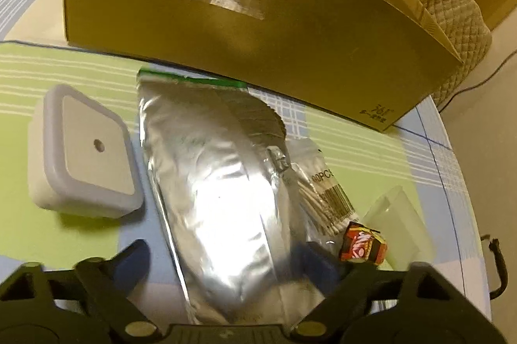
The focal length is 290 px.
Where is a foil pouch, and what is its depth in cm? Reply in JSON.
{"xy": [221, 175], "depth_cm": 14.5}
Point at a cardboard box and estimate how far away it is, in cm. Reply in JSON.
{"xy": [232, 2], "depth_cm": 17.2}
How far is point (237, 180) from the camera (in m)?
0.145
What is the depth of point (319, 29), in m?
0.186
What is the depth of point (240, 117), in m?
0.167
